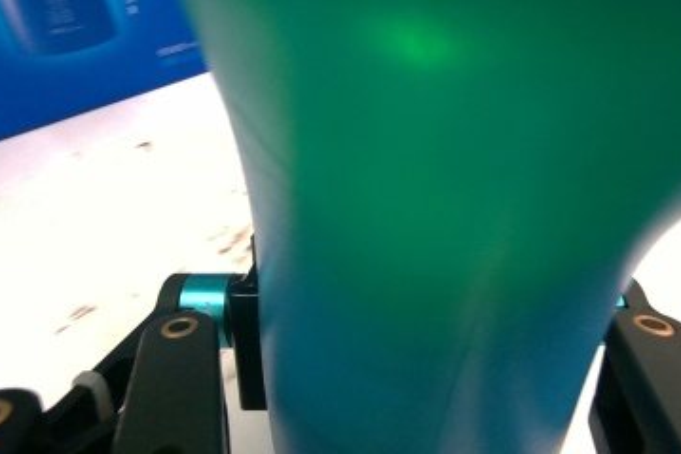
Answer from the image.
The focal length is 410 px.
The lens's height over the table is 5.7 inches.
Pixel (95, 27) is 2.3 inches above the table.
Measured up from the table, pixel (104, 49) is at 1.7 inches.
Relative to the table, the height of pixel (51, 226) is 0.0 inches.
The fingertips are 2.6 inches off the table.
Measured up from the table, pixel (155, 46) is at 1.4 inches.
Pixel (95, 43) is 1.9 inches above the table.
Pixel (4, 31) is 2.6 inches above the table.
